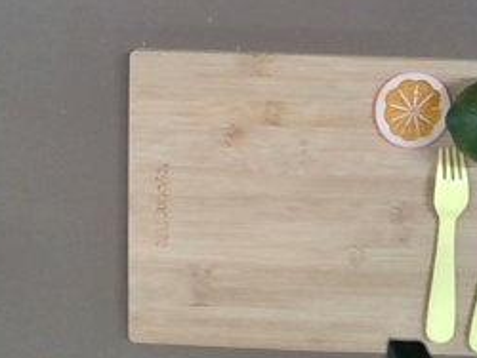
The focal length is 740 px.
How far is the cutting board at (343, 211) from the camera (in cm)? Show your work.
Real size: about 23.5 cm
Edges: (340, 349), (348, 57)
Apparent size = sqrt((348 - 340)^2 + (349 - 57)^2) = 292 px
Depth = focal length * real size / apparent size = 740 * 23.5 / 292 = 59.6 cm
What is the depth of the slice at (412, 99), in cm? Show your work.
Real size: about 5.6 cm
Edges: (412, 73), (412, 147)
Apparent size = 147 - 73 = 74 px
Depth = focal length * real size / apparent size = 740 * 5.6 / 74 = 56.0 cm
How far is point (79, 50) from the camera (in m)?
0.573
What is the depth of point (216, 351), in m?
0.606
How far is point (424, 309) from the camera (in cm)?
58.1
